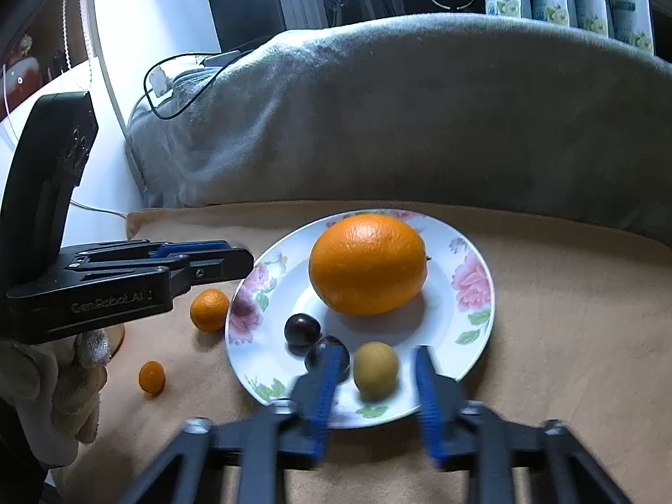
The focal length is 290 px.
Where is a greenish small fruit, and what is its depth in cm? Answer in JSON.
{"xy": [383, 373], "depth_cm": 13.4}
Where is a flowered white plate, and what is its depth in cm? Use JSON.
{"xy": [450, 317], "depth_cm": 17.2}
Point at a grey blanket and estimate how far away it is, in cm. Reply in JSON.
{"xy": [460, 109], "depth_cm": 18.4}
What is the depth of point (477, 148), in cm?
20.4
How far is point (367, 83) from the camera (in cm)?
18.7
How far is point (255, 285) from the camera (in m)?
0.21
